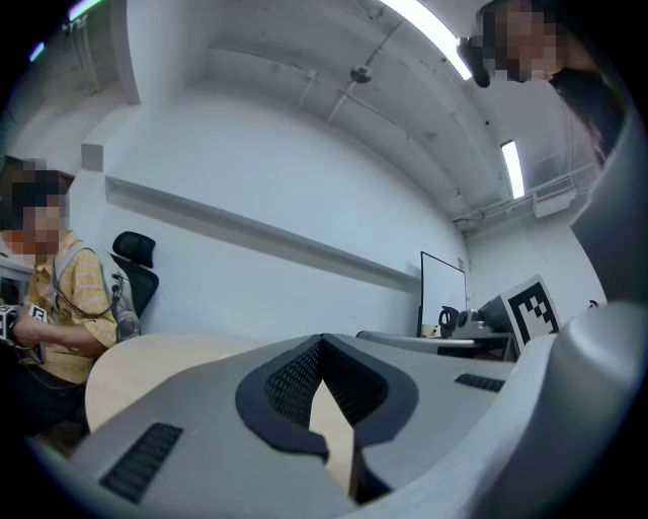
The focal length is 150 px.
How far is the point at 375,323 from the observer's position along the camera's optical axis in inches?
51.96

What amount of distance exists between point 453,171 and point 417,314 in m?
2.346

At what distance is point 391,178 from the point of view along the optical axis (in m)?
1.762

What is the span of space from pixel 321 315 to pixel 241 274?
0.648 meters

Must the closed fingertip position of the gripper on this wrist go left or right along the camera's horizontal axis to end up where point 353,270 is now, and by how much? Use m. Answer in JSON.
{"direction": "right", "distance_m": 0.269}

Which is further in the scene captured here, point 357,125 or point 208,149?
point 357,125

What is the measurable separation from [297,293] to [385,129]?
210.2 centimetres

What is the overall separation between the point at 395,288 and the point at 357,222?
0.821 metres

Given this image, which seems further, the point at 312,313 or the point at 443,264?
the point at 443,264

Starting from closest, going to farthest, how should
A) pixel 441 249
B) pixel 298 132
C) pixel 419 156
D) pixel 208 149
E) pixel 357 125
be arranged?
pixel 208 149 → pixel 298 132 → pixel 357 125 → pixel 419 156 → pixel 441 249

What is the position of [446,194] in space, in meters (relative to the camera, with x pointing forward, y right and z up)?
(2.147, 2.175, 1.087)

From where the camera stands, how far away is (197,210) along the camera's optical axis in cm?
85.0

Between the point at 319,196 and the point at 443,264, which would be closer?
the point at 319,196

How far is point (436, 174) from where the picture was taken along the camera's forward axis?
6.044ft

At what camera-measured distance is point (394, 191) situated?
1713mm

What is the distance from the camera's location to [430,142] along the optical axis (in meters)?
1.594

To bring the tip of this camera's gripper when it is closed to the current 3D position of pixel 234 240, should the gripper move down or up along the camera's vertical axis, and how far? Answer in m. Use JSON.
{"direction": "up", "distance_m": 0.156}

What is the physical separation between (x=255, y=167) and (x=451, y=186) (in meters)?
2.740

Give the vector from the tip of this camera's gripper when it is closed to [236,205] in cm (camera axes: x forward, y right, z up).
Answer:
(75.0, -54.5, 37.1)

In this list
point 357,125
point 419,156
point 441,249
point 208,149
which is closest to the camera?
point 208,149

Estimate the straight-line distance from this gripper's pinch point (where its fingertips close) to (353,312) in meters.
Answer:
1.239

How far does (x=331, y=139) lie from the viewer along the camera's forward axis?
1.420m

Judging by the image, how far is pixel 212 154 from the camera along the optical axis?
2.740 ft

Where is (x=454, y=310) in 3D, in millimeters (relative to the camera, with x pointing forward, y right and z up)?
(865, 950, -395)

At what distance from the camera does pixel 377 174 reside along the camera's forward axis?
5.327 feet

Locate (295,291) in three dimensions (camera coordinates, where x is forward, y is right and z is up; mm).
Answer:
(1065, -193, -254)

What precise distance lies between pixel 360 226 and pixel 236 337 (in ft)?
4.138
